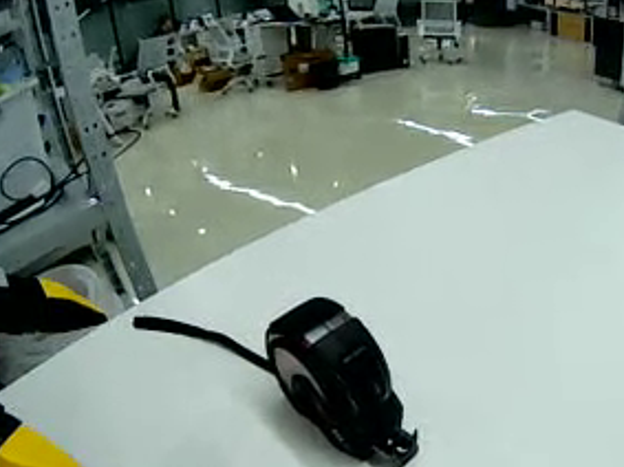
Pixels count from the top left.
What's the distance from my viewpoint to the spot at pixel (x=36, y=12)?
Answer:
~104.0 cm
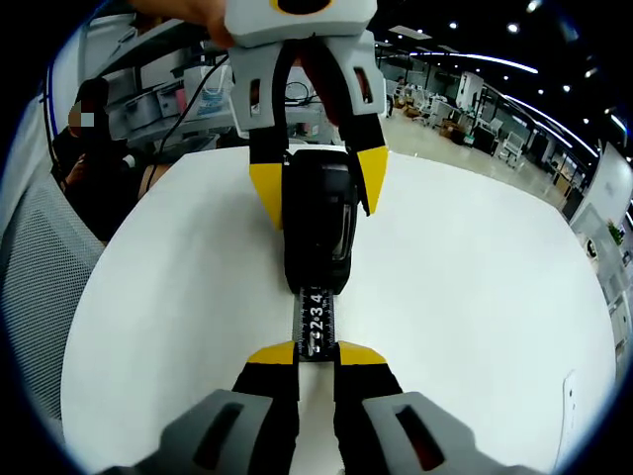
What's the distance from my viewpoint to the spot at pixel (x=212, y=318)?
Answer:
~13.2 cm
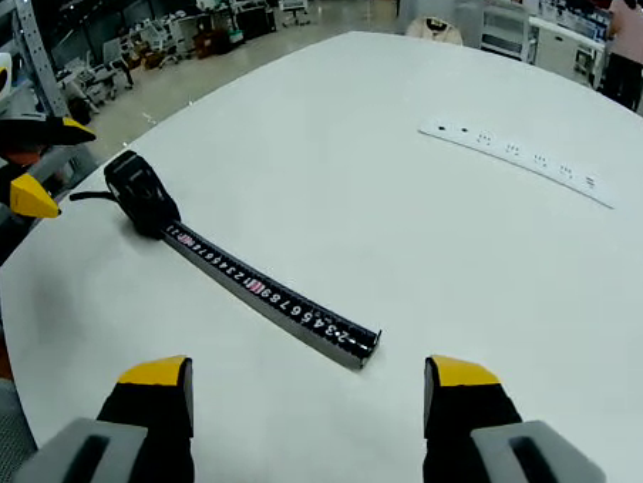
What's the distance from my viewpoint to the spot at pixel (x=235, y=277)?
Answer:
~23.9 cm
